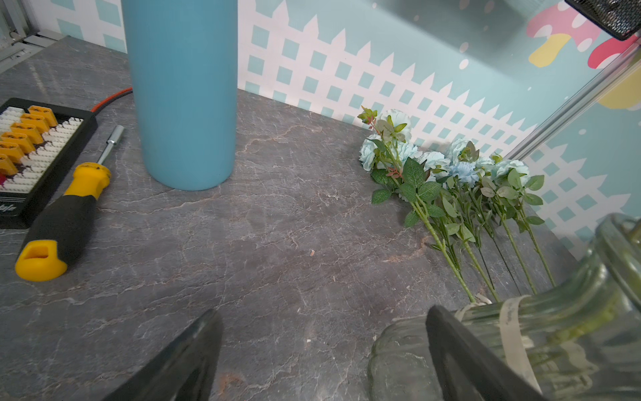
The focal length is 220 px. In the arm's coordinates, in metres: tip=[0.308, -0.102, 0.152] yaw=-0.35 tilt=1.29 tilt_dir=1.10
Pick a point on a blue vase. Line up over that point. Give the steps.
Blue vase: at (181, 35)
Where the gripper would land: (262, 379)
Gap right in the image ≈ -0.119 m
Gap up in the image ≈ 0.160 m
Image right, in the arm's axes = (cos(yaw), sin(yaw)) = (cos(-0.35), sin(-0.35)) = (0.939, -0.343)
Image up, in the arm's axes = (-sin(yaw), cos(yaw)) = (0.343, 0.939)
Move = gap right · image right + gap up · image up = -0.119 · (0.939, -0.343) + 0.160 · (0.343, 0.939) = (-0.057, 0.191) m
Target = tip + move = (0.308, -0.102) + (-0.057, 0.191) = (0.251, 0.089) m
Length of the move = √((-0.057)² + 0.191²) = 0.199 m
Already lined up (within 0.02 m)? 0.199 ≥ 0.02, so no
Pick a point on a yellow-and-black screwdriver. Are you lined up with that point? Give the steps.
Yellow-and-black screwdriver: at (58, 234)
Where the gripper would land: (262, 379)
Gap right in the image ≈ -0.176 m
Gap up in the image ≈ 0.072 m
Image right, in the arm's axes = (cos(yaw), sin(yaw)) = (cos(-0.35), sin(-0.35)) = (0.939, -0.343)
Image up, in the arm's axes = (-sin(yaw), cos(yaw)) = (0.343, 0.939)
Move = gap right · image right + gap up · image up = -0.176 · (0.939, -0.343) + 0.072 · (0.343, 0.939) = (-0.141, 0.128) m
Target = tip + move = (0.308, -0.102) + (-0.141, 0.128) = (0.167, 0.026) m
Length of the move = √((-0.141)² + 0.128²) = 0.190 m
Lined up (within 0.02 m)? 0.190 ≥ 0.02, so no
